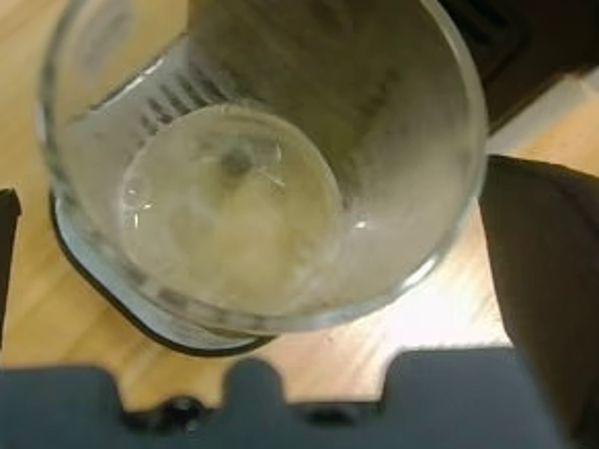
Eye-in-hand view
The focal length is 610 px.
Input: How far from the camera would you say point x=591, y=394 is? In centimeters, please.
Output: 8.7 cm
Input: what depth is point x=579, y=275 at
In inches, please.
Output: 3.6 in
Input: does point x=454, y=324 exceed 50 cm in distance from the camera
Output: no
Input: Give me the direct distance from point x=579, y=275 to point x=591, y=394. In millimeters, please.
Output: 16 mm
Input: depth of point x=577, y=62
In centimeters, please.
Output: 10.5 cm
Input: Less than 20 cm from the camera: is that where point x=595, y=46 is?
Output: yes
